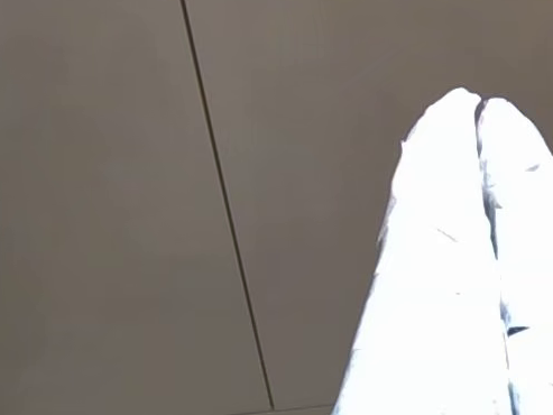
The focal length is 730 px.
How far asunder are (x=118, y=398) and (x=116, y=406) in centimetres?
2.0

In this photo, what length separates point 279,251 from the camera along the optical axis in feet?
2.834

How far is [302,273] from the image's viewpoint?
0.891m

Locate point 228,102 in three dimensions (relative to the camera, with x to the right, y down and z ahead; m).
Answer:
(-0.044, -0.101, 0.716)

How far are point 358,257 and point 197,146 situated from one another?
0.242 metres

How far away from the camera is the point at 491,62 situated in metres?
0.685

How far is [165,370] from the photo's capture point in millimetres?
1025

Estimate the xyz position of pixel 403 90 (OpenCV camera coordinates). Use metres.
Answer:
(0.124, -0.115, 0.707)

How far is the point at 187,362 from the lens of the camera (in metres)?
1.013

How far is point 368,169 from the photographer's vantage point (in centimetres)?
77.7

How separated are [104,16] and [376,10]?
0.235m

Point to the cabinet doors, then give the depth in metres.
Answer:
(141,88), 0.705 metres

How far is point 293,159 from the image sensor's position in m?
0.766

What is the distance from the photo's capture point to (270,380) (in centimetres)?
105.7

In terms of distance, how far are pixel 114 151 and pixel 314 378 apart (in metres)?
0.467
